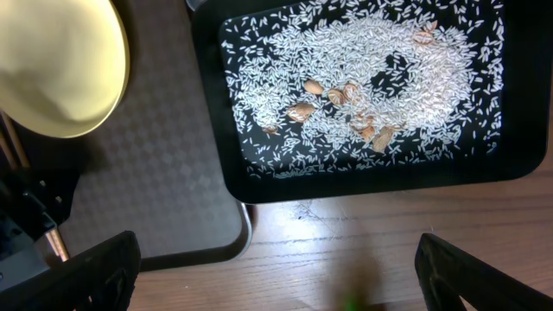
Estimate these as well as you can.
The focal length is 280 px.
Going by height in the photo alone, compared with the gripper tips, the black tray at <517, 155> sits higher.
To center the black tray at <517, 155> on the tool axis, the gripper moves 22cm to the right and 3cm down.
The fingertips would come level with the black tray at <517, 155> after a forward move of 16cm.
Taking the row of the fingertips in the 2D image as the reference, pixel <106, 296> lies below it.
